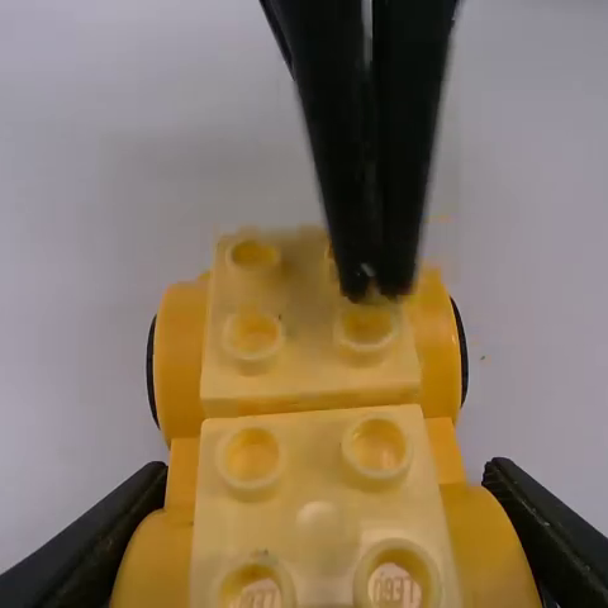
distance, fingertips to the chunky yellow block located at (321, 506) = 1.3 in
